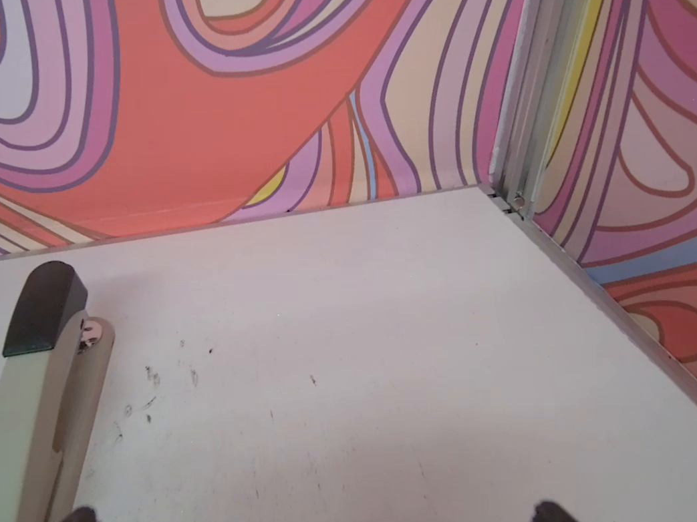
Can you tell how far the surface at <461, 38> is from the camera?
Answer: 41.6 centimeters
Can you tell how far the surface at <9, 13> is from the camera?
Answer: 32.2 centimeters
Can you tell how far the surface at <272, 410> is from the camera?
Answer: 25.5 centimeters
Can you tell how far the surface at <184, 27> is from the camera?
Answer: 35.6 centimeters
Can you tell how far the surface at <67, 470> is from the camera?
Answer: 21.8 centimeters
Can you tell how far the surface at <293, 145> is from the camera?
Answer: 42.6 centimeters
